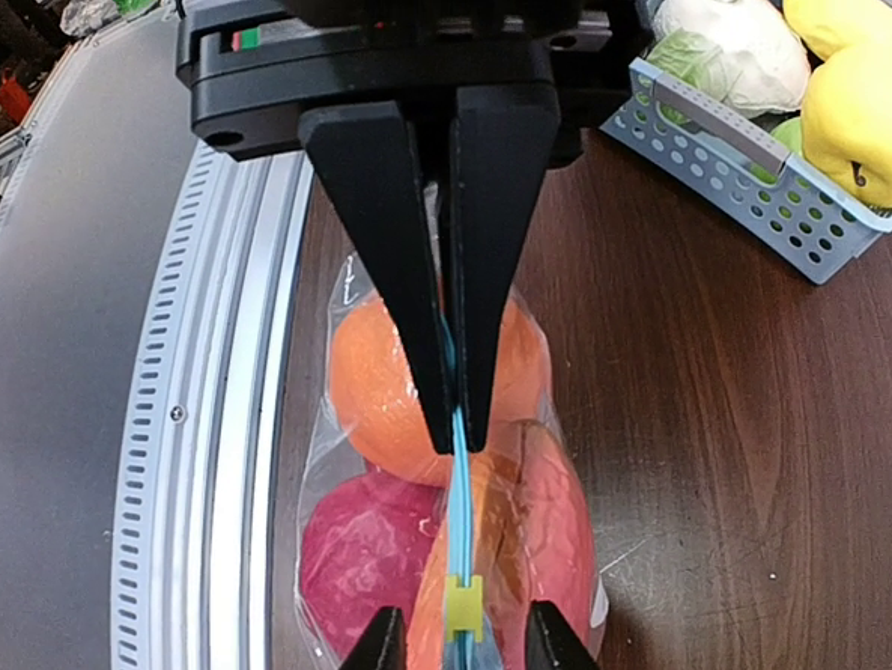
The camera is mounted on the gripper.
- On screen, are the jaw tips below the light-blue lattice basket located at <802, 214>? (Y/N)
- Y.
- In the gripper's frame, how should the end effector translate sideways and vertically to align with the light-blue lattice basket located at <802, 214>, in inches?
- Right: 7.2 inches, then up: 2.6 inches.
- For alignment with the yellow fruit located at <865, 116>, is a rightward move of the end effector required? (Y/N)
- Y.
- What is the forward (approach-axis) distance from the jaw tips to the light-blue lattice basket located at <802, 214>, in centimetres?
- Approximately 17.4 centimetres.
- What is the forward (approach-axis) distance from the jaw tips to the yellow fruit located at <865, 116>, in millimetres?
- Approximately 115 millimetres.
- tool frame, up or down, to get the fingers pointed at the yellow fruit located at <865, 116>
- Up.
